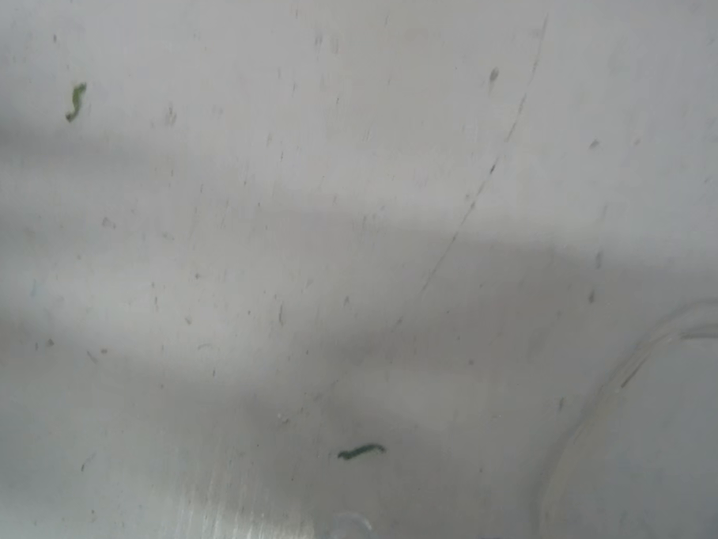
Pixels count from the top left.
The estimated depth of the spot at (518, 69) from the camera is 15 centimeters.
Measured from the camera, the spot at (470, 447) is 14 centimeters away.
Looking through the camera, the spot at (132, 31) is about 16 centimeters away.
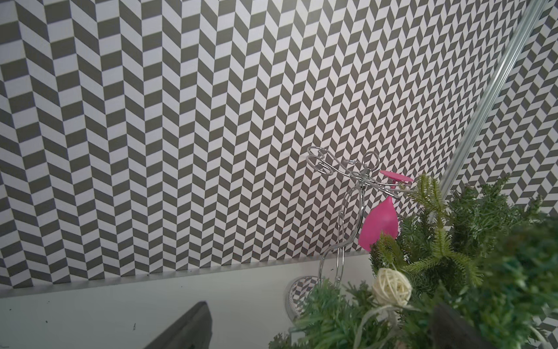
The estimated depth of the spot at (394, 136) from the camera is 59 centimeters.
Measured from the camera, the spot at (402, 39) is 47 centimeters away.
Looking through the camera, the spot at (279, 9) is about 38 centimeters away.
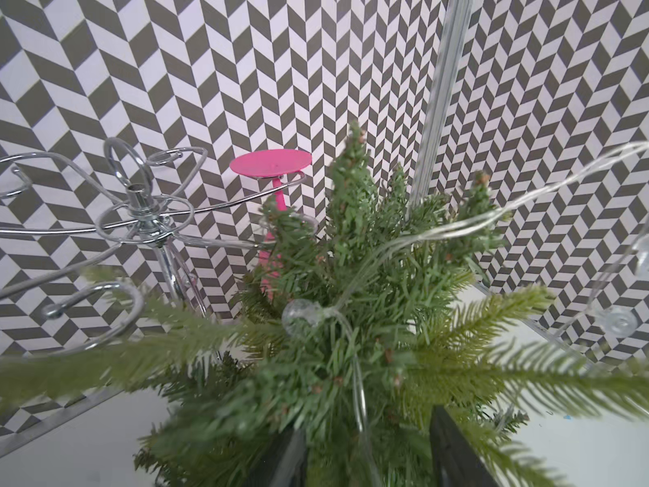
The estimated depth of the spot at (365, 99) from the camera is 47 centimeters.
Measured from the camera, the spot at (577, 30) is 37 centimeters away.
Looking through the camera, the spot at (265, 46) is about 34 centimeters away.
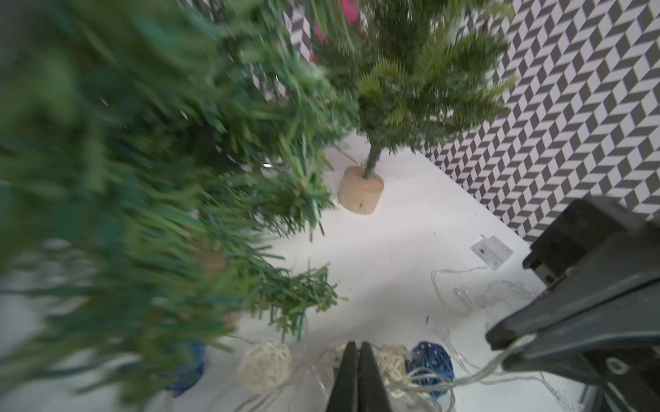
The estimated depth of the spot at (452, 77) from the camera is 24 centimeters.
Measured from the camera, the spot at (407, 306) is 31 centimeters away.
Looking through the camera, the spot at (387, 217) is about 44 centimeters away.
